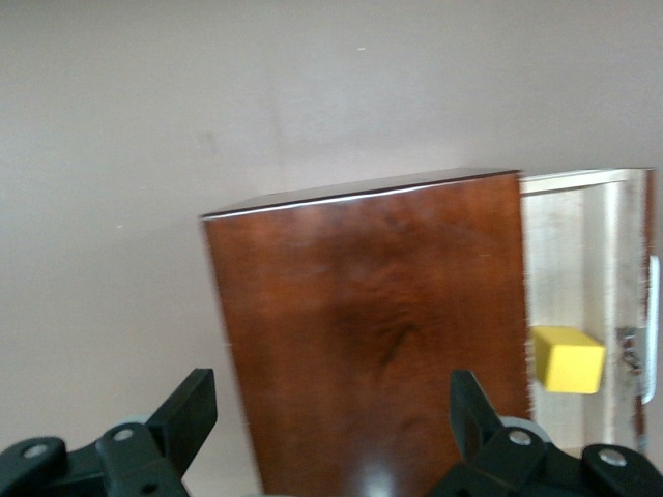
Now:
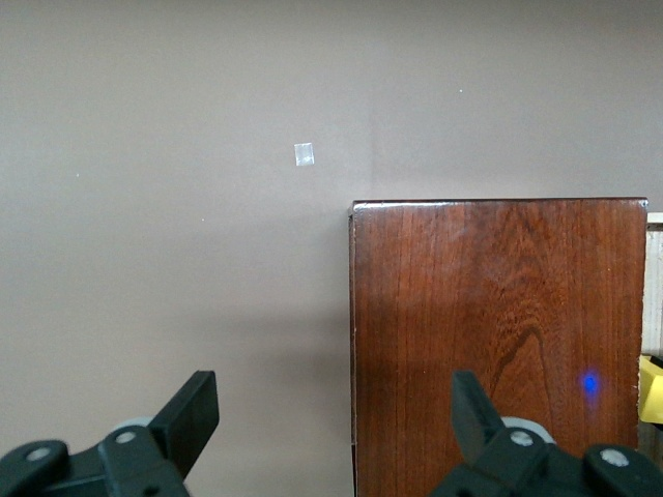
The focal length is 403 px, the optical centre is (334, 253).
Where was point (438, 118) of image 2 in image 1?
[341, 84]
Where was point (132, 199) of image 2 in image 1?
[49, 214]
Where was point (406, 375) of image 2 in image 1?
[286, 382]
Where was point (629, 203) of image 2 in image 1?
[502, 179]
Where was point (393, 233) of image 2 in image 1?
[245, 244]
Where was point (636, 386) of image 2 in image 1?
[525, 371]
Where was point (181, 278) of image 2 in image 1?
[113, 284]
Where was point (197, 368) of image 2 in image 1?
[146, 366]
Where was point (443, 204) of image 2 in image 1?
[295, 206]
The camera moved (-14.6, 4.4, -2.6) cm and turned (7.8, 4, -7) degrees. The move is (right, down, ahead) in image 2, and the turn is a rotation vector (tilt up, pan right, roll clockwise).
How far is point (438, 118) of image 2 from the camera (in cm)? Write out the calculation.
Match in image 1: (341, 84)
Lens distortion: small
With the camera's turn undone = (341, 84) rotated by (-7.8, -4, 7) degrees = (330, 146)
Shift in x = 330 − 438 = -108 px
Pixels from centre = 330 − 334 = -4 px
Depth = (focal length × move right − pixels from centre × move ahead) ÷ shift = (403 × (-14.6) − (-4) × (-2.6)) ÷ (-108) = (-5883.8 − 10.4) ÷ (-108) = -5894.2 ÷ (-108) = 54.6 cm
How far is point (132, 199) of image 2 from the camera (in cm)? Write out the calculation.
Match in image 1: (49, 214)
Lens distortion: small
With the camera's turn undone = (49, 214) rotated by (-7.8, -4, 7) degrees = (12, 231)
Shift in x = 12 − 132 = -120 px
Pixels from centre = 12 − 334 = -322 px
Depth = (focal length × move right − pixels from centre × move ahead) ÷ shift = (403 × (-14.6) − (-322) × (-2.6)) ÷ (-120) = (-5883.8 − 837.2) ÷ (-120) = -6721 ÷ (-120) = 56.0 cm
